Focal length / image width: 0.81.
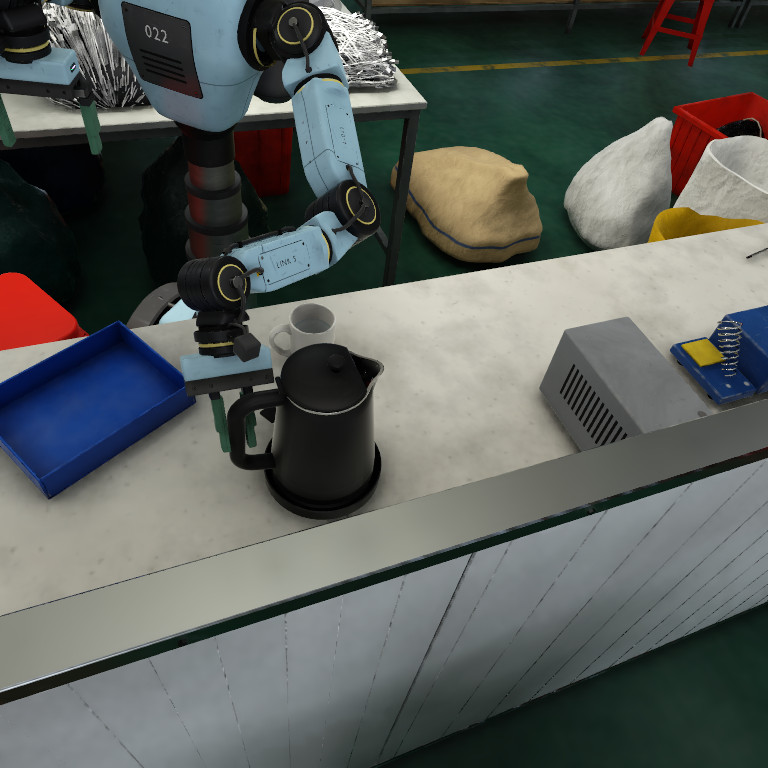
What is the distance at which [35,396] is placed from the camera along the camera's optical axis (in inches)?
39.79

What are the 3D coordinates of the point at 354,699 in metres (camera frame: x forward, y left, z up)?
(0.870, 0.041, -0.437)

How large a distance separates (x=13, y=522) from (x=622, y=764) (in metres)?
1.382

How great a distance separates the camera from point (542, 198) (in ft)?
9.924

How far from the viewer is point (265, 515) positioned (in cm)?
91.9

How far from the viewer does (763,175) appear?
87.33 inches

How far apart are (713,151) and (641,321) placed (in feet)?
3.982

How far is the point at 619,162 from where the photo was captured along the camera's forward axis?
2.560m

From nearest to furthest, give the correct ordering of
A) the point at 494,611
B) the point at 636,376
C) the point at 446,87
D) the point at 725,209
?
1. the point at 494,611
2. the point at 636,376
3. the point at 725,209
4. the point at 446,87

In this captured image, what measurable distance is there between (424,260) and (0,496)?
197.3cm

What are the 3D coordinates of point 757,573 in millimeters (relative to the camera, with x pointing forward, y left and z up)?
(1313, -781, -396)

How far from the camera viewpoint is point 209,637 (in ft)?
1.719

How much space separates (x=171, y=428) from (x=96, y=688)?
20.49 inches

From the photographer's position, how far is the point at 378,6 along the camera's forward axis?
3.973m

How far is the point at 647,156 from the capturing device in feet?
8.117

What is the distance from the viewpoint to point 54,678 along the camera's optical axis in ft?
1.561

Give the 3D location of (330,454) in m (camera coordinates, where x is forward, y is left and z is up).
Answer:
(0.840, 0.072, -0.094)

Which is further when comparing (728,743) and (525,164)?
(525,164)

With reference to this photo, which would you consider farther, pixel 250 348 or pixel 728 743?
pixel 728 743

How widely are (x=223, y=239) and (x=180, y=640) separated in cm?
109.3

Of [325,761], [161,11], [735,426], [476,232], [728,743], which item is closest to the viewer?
[735,426]

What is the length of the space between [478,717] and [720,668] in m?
0.688
